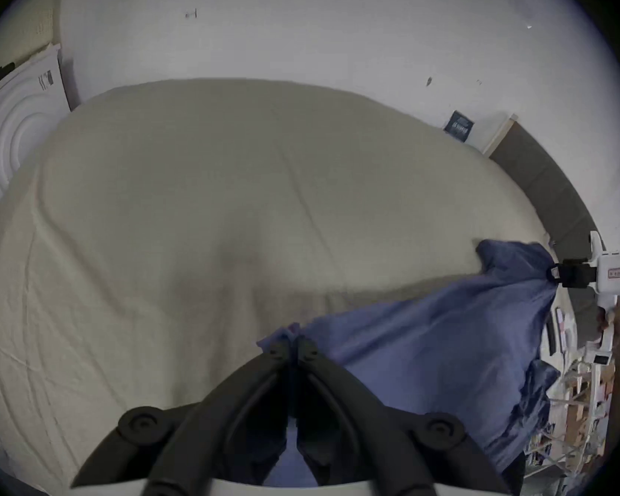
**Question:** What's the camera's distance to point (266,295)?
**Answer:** 19.4 centimetres

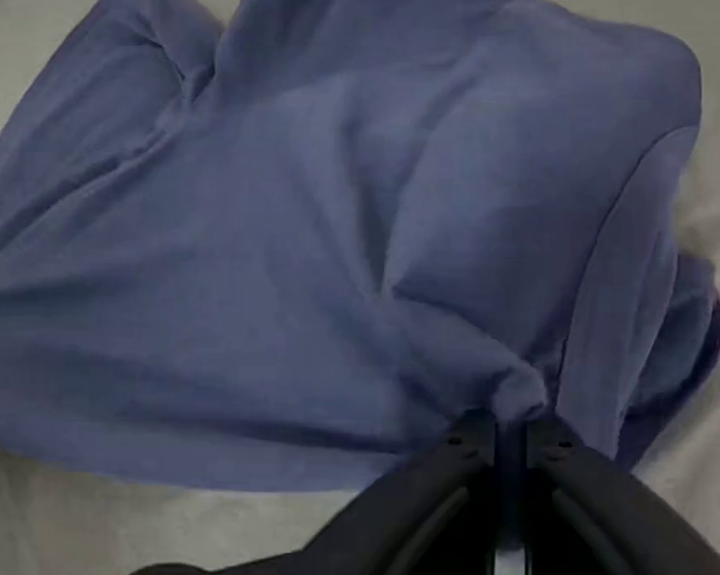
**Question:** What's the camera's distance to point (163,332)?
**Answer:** 22.0 centimetres

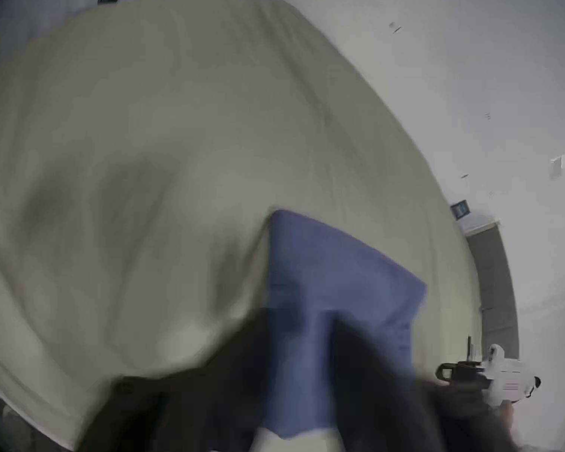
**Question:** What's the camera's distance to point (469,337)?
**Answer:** 66.0 centimetres

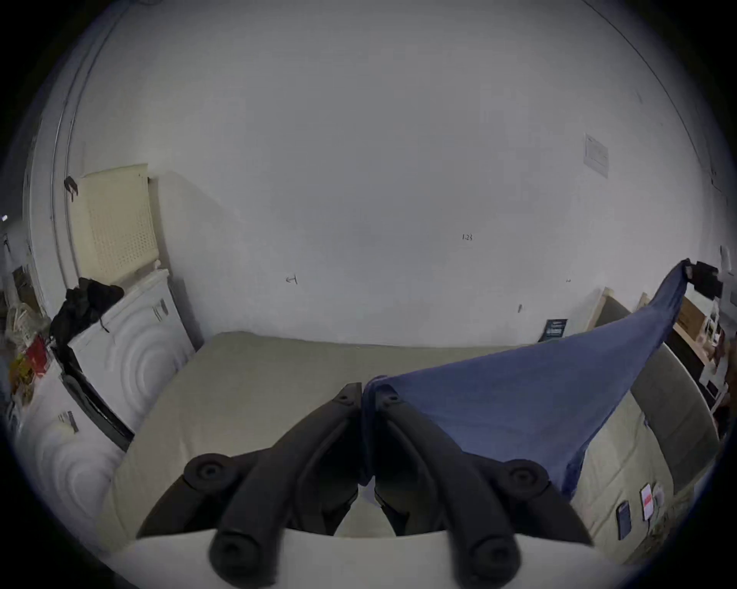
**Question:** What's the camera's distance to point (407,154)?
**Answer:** 58.8 centimetres

